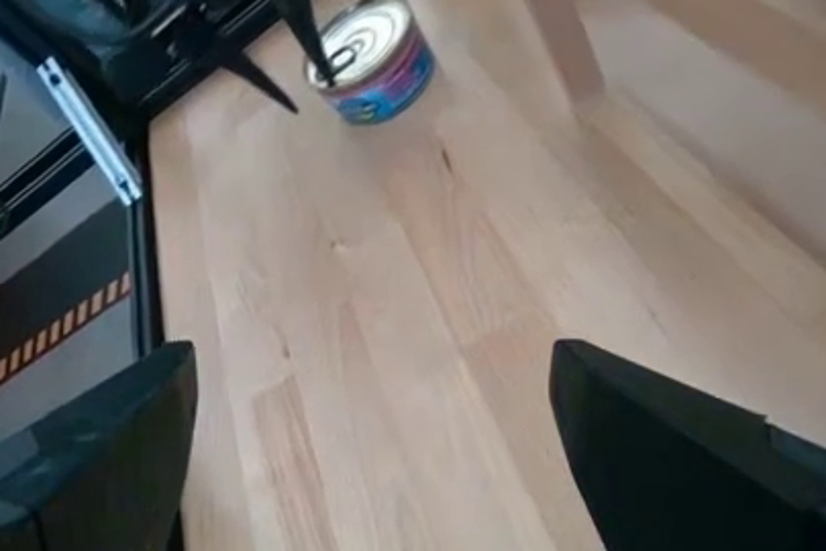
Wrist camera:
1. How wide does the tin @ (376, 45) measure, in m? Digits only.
0.079
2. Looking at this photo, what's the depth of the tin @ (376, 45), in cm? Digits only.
44.8
